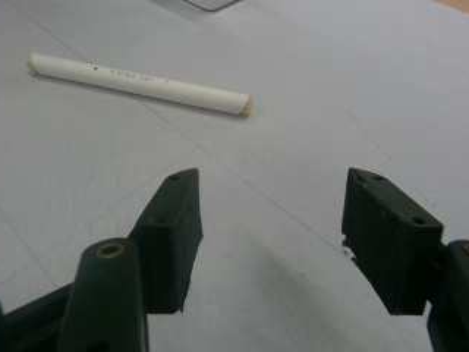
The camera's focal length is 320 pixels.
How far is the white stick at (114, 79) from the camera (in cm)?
20.3
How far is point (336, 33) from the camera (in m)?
0.263
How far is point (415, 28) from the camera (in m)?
0.278
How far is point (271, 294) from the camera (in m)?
0.130
